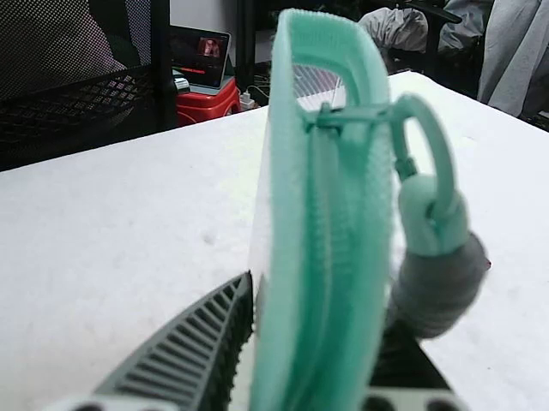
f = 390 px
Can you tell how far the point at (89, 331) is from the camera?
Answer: 28.4 cm.
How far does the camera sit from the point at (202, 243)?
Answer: 35.5 cm.
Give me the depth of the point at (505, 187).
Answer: 44.3 cm.
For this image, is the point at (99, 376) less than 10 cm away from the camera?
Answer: Nope.
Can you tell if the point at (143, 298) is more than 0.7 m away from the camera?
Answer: Nope.
